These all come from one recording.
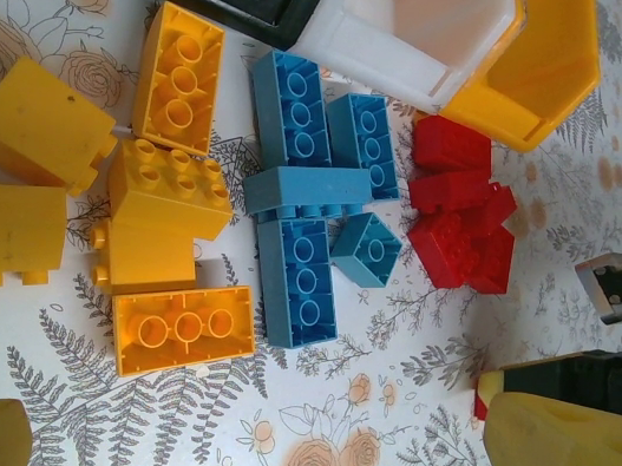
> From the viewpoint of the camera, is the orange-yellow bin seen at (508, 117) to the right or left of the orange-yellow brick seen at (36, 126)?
right
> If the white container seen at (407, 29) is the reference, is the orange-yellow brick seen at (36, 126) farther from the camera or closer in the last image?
closer
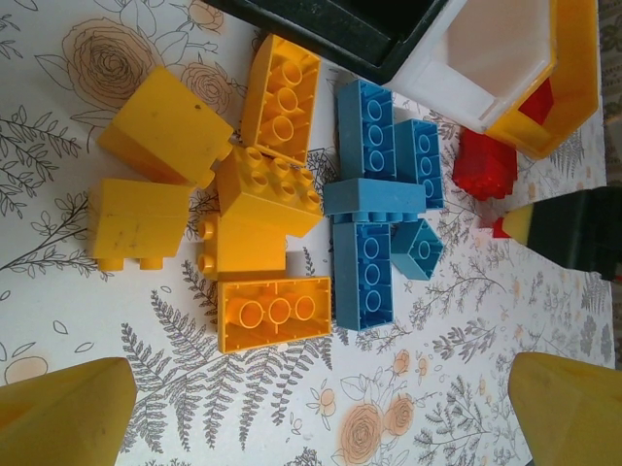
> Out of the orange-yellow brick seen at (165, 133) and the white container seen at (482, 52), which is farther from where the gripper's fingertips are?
the white container
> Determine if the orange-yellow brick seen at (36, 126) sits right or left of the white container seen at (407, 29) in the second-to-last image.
left
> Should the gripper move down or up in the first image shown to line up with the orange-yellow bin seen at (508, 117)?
up
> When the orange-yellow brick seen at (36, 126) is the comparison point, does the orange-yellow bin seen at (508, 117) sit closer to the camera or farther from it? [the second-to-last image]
farther
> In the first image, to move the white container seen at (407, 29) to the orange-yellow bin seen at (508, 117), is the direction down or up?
down
